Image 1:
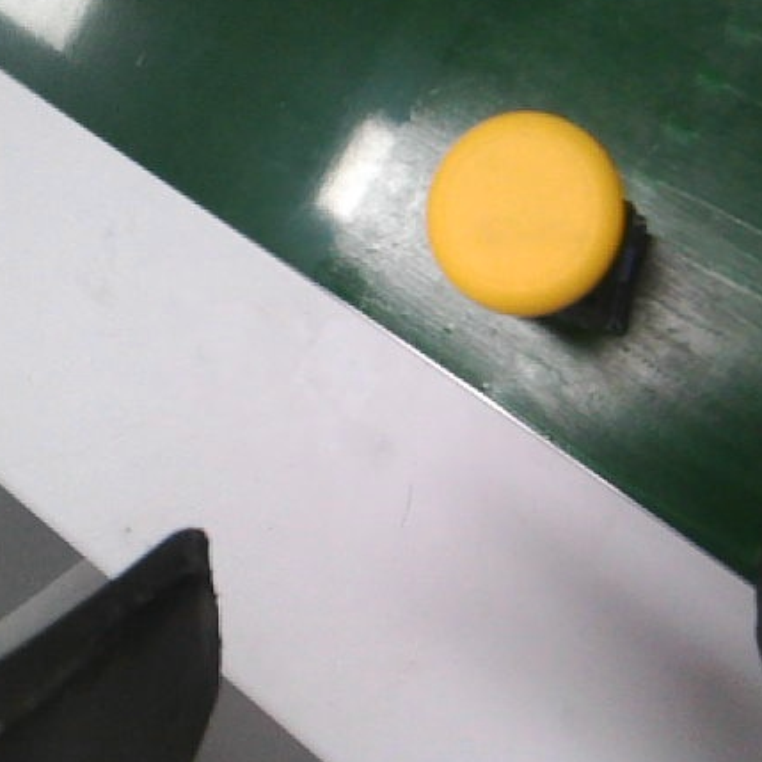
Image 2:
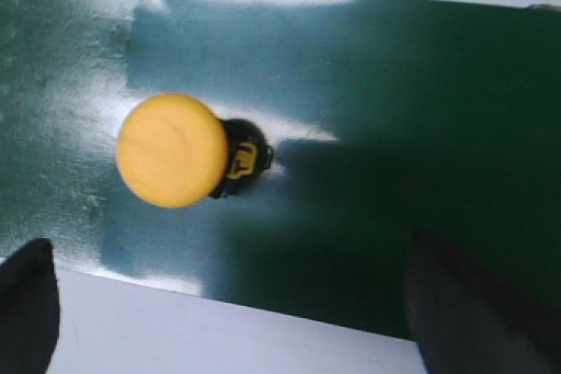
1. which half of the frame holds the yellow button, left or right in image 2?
Left.
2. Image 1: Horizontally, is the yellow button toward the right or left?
Right.
